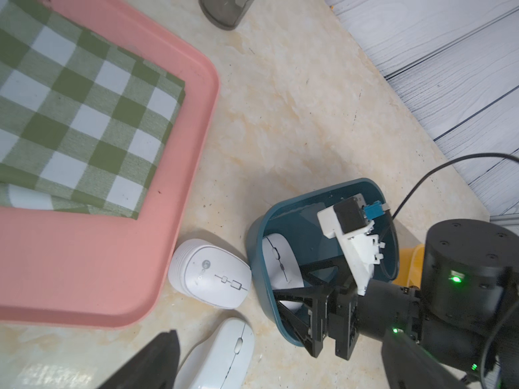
State whether the white mouse at x=212, y=374 appears left or right of the gripper. Tell me briefly. left
left or right of the jaws: the pink tray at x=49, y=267
Tell me briefly. Left for the pink tray.
What's the tool-frame vertical offset between the gripper's line and the green checked cloth at x=63, y=110? No need to be exact. Tell me briefly. 72 millimeters up in the tool frame.
Along the approach vector, what's the offset from the TCP to the white mouse at x=212, y=374? No need to be exact. Tell me briefly. That'd be 74 millimeters.
Along the gripper's axis, how far is the pink tray ahead of the jaws? No need to be exact. Tell me briefly. The pink tray is 92 millimeters ahead.
